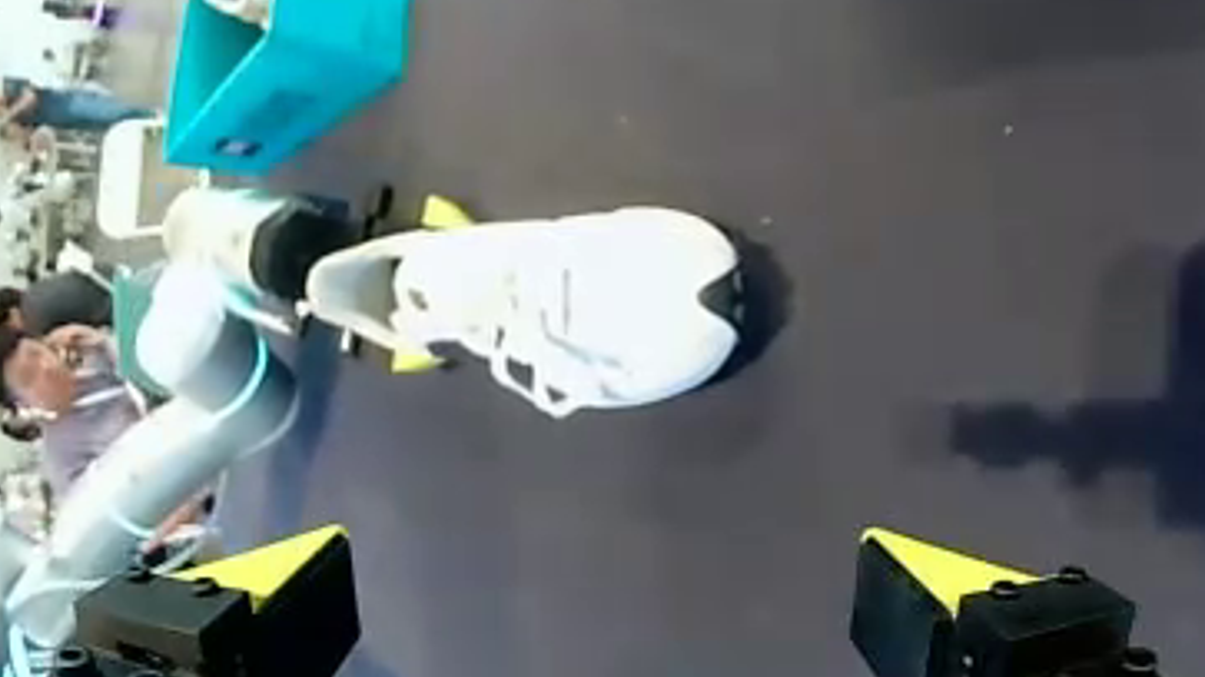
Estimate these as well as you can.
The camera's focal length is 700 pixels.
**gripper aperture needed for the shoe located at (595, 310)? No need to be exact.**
Approximately 9 centimetres

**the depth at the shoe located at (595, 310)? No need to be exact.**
Approximately 34 centimetres

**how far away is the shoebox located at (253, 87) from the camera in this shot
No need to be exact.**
Approximately 57 centimetres

